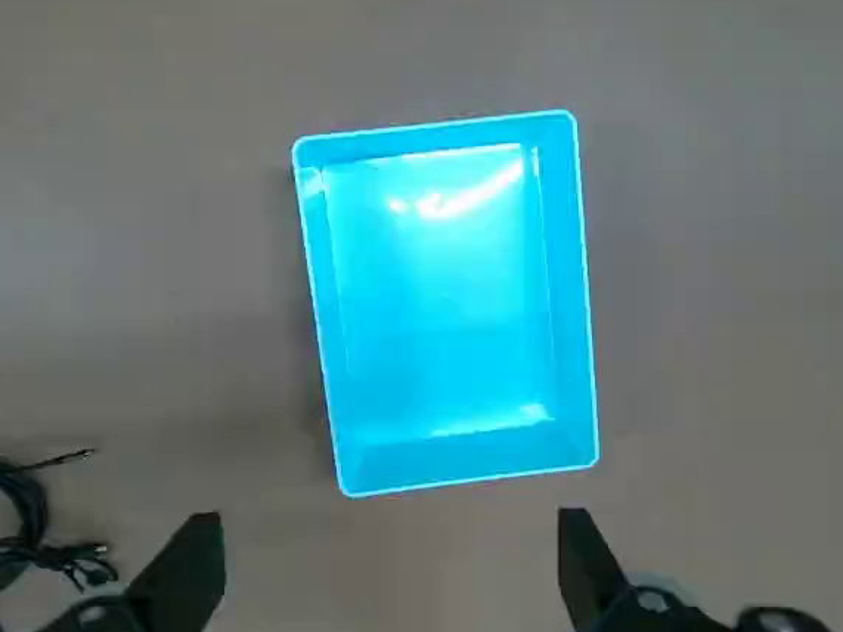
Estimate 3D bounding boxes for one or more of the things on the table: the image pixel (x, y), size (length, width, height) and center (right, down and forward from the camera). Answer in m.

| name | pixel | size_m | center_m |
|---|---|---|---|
| blue plastic tray | [448, 269] | [0.326, 0.254, 0.081] | [0.025, -0.012, 0.555] |

